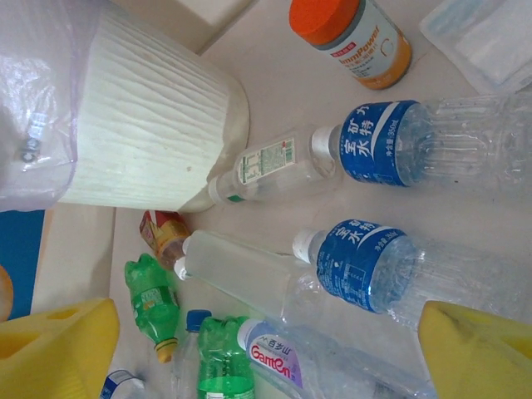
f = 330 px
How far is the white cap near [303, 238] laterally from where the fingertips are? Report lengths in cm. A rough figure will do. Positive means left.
-3
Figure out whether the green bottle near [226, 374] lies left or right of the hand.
left
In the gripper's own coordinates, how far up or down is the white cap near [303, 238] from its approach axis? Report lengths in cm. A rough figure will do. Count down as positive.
+9
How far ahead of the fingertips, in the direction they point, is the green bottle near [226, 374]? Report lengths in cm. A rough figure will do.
14
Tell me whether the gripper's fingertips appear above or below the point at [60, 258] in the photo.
below
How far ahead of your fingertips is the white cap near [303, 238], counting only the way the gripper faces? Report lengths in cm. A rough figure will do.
17
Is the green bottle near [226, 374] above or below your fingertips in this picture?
below
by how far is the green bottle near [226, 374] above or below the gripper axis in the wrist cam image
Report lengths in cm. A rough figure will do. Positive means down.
+23
